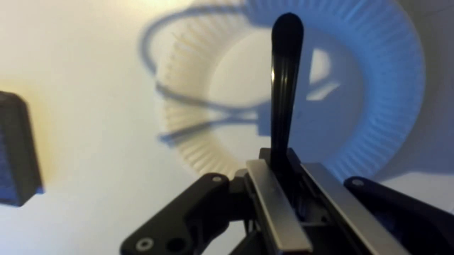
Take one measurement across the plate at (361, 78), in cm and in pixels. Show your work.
Real size: about 22.2 cm
Edges: (157, 90), (424, 90)
Size in the image = 424 - 157 = 267 px
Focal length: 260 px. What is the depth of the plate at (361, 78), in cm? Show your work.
Depth = focal length * real size / size in the image = 260 * 22.2 / 267 = 21.6 cm
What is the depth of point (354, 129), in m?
0.24
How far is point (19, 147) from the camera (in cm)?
25.9
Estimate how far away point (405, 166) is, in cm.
26.3
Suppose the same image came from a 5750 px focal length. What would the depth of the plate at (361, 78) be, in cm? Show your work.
Depth = focal length * real size / size in the image = 5750 * 22.2 / 267 = 478.1 cm
